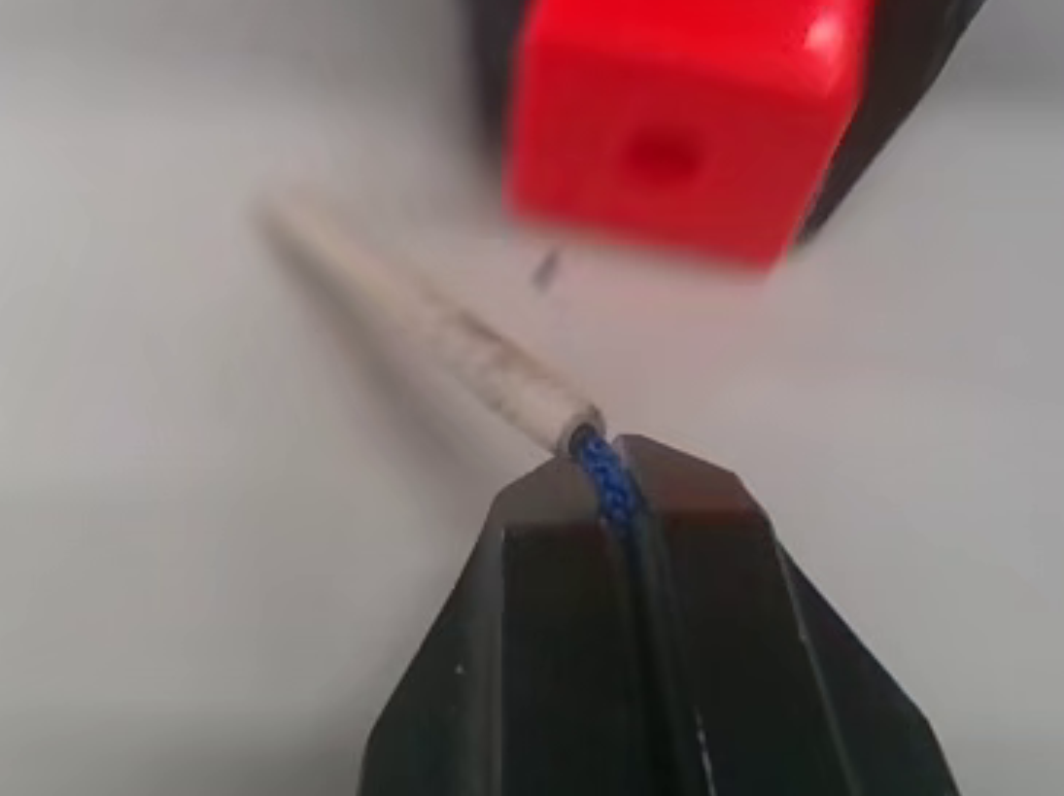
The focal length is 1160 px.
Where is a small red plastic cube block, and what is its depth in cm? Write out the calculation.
Pixel: (698, 16)
Edges: (532, 3), (862, 77)
Size in pixels = √((862 - 532)² + (77 - 3)²) = 338 px
Physical size ≈ 3.0 cm
Depth = focal length × physical size / size in pixels = 1160 × 3.0 / 338 = 10.3 cm
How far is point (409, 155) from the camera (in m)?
0.125
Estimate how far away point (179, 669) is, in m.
0.099
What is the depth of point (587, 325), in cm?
11.8
